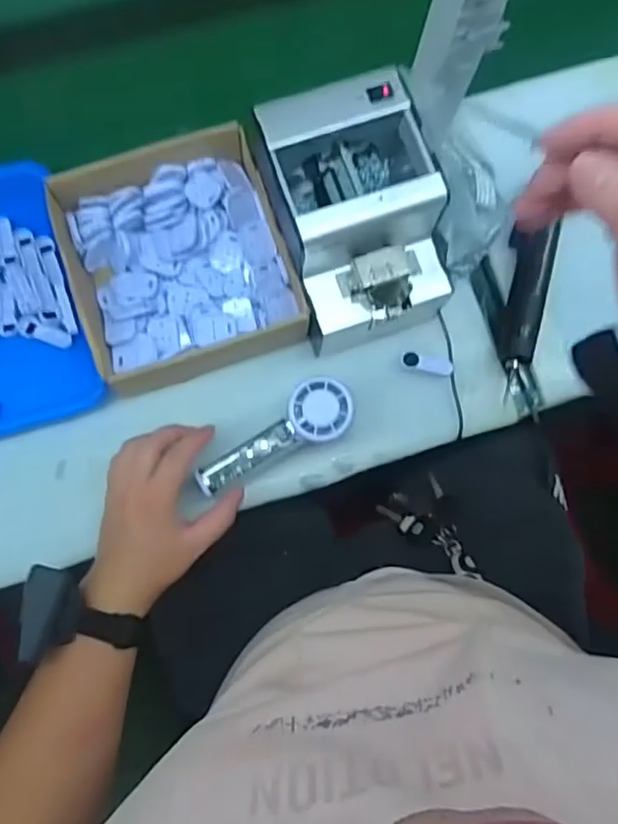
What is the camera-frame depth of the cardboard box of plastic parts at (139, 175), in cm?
55.2
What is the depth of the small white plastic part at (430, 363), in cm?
57.1
